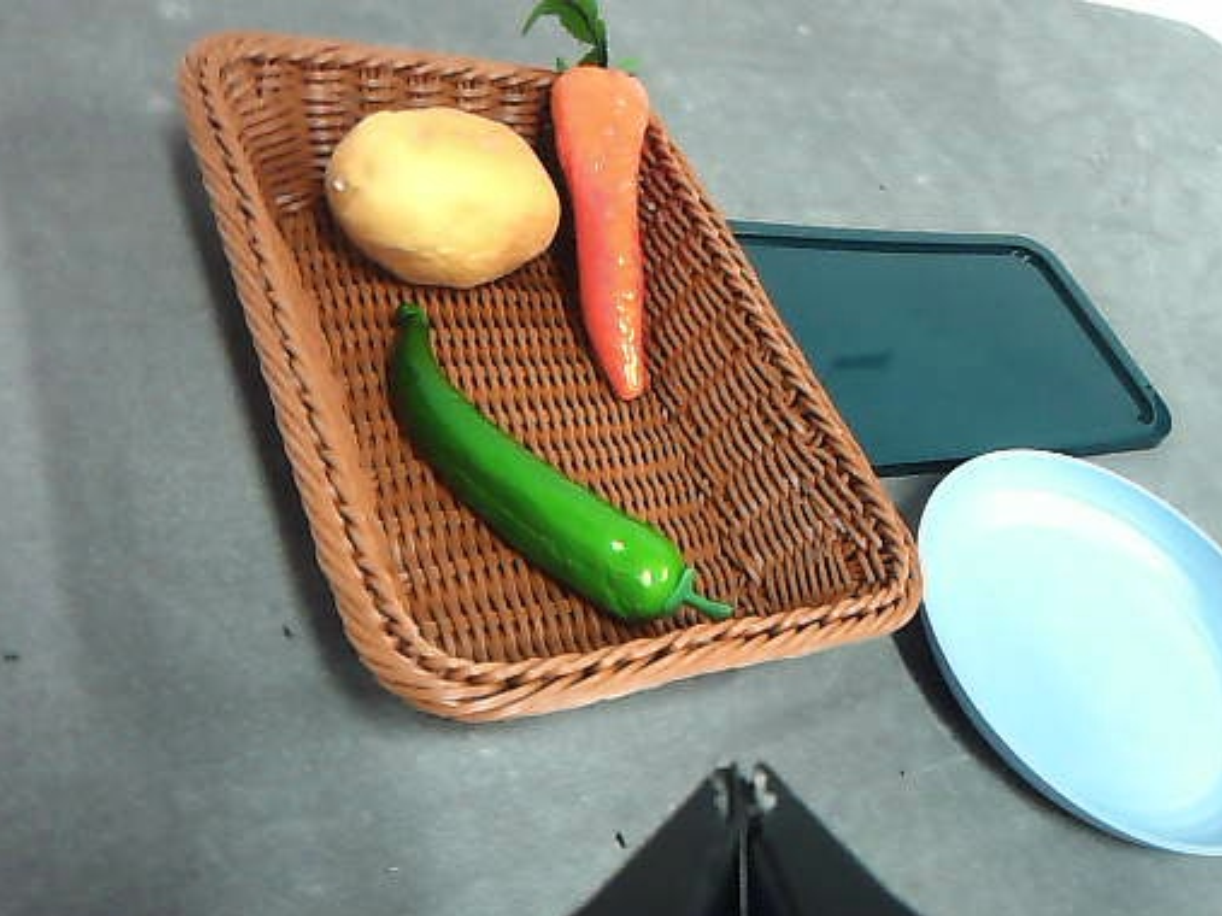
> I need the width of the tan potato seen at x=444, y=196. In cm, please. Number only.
8.5
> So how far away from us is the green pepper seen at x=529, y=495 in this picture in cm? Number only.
35.7
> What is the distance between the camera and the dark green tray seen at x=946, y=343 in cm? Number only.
57.6
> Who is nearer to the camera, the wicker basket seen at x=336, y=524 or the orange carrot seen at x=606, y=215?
wicker basket
